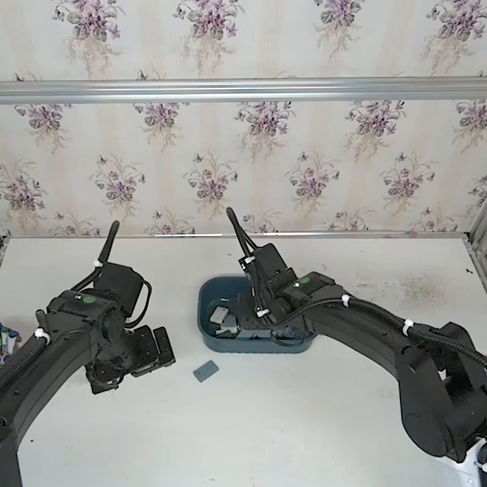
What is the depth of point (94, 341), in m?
0.609
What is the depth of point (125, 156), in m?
1.100
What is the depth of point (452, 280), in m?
1.138
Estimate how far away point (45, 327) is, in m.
0.579
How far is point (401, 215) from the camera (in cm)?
123.4
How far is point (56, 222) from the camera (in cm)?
121.9
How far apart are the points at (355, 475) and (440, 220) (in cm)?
68.5
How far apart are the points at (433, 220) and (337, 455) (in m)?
0.660
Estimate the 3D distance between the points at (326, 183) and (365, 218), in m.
0.149
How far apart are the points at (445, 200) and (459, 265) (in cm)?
15.4
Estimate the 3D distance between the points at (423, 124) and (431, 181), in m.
0.149
